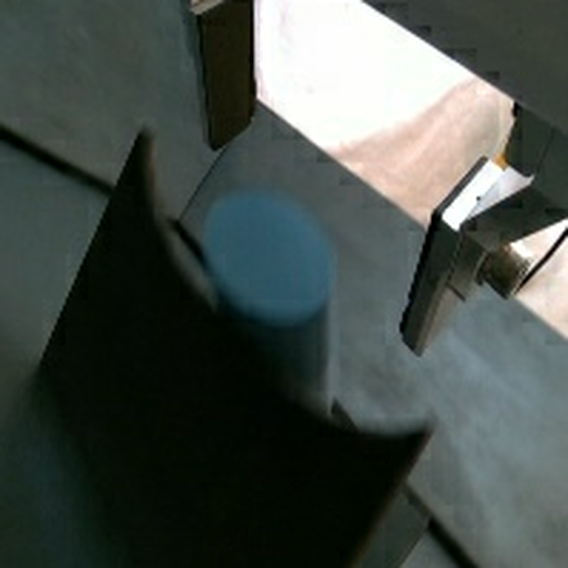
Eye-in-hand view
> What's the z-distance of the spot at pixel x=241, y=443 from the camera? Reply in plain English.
11.5cm.
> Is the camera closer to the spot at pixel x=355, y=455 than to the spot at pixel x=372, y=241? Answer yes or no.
yes
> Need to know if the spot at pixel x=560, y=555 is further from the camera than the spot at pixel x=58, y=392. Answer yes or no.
yes
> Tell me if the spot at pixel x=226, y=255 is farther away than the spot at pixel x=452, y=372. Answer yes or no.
no
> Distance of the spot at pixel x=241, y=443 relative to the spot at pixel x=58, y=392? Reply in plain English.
Around 8.0cm, point to point.
